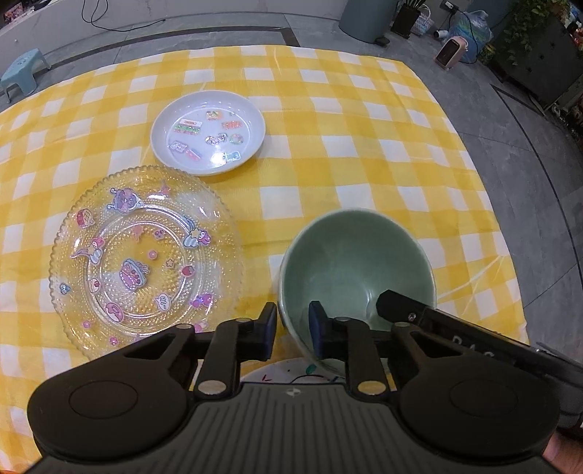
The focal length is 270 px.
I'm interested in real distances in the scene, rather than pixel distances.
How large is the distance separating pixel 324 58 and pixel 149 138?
9.39 inches

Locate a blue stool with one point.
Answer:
[22,69]

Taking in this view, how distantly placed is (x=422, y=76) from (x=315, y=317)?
1.440m

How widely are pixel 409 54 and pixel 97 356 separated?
169.1 centimetres

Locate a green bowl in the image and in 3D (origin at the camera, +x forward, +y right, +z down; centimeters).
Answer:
(355, 263), at (17.7, 4.1, 1.3)

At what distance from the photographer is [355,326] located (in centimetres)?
9.9

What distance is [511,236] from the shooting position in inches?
32.92

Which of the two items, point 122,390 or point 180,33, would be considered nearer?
point 122,390

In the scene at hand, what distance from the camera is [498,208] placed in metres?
0.865

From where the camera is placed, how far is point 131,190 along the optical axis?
17.7cm

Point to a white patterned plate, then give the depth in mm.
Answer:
[287, 371], 156 mm

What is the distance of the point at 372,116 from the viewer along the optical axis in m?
0.265

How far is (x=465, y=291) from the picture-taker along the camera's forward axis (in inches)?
8.50

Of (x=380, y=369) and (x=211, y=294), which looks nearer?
(x=380, y=369)

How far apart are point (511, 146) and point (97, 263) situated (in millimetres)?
1752

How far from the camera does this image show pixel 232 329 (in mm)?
96

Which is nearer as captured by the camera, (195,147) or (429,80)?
(195,147)

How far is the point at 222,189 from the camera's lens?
0.201 m

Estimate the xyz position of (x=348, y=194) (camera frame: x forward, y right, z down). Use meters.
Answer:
(0.223, 0.047, -0.041)

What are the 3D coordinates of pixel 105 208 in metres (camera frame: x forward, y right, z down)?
(0.169, -0.141, -0.027)

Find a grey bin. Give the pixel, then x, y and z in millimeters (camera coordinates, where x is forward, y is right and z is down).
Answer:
(368, 18), at (946, 369, -1094)
